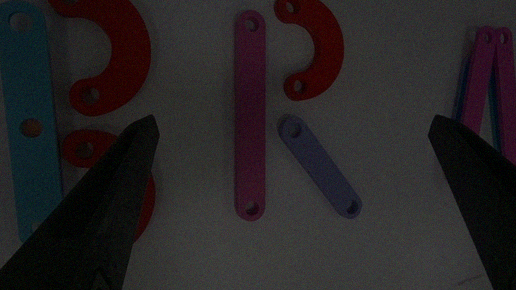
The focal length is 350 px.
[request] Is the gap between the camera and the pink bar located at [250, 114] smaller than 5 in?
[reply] No
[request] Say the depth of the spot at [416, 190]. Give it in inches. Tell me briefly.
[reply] Looks like 10.8 in.
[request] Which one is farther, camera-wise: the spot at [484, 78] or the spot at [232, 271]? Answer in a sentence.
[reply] The spot at [484, 78] is deeper.
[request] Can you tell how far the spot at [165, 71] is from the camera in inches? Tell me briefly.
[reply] Estimated at 8.0 in.
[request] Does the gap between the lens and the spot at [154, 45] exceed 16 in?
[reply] No
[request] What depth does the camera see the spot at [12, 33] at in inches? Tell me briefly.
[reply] Roughly 6.6 in from the viewpoint.
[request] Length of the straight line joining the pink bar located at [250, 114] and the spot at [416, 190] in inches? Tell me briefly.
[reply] Looks like 6.0 in.
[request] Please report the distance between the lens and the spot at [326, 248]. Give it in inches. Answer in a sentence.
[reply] It's 9.8 in away.
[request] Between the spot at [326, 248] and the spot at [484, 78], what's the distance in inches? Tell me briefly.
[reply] Just about 7.3 in.
